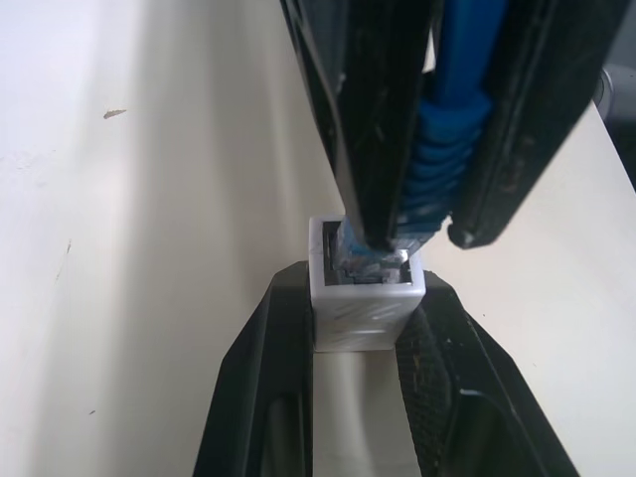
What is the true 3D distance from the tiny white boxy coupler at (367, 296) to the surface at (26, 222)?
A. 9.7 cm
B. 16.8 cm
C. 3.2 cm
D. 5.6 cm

A. 9.7 cm

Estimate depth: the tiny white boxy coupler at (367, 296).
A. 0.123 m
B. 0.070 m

B. 0.070 m

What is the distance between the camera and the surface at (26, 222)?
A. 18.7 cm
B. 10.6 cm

B. 10.6 cm

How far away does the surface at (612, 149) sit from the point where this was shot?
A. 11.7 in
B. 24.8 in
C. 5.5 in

C. 5.5 in

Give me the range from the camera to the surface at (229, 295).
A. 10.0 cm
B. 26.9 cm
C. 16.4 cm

A. 10.0 cm

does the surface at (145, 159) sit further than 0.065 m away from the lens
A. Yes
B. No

A. Yes

